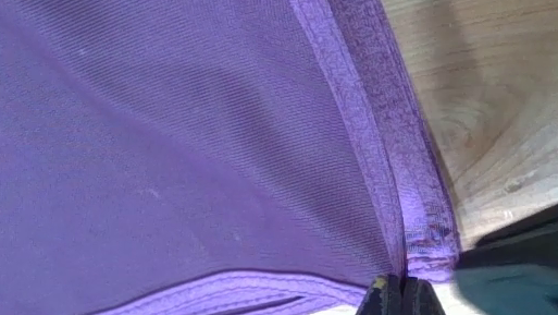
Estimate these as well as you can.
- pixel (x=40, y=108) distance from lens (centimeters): 18.2
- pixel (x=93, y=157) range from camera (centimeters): 18.8
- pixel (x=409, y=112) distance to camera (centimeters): 16.6
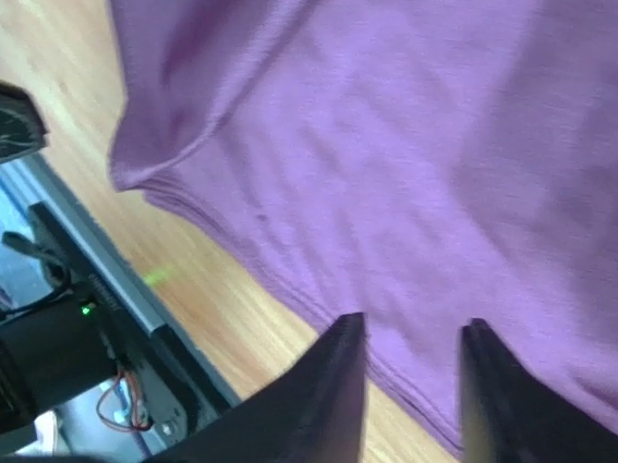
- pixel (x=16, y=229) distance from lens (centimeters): 60.3
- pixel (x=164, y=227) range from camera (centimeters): 35.3
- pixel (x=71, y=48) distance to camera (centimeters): 35.1
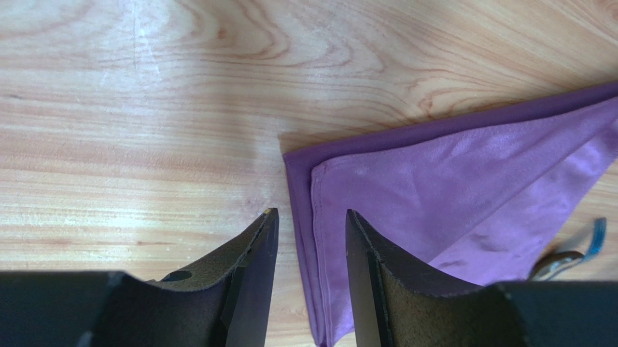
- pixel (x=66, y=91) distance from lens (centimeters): 12.1
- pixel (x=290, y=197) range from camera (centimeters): 18.6
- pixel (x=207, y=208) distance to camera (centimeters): 17.7
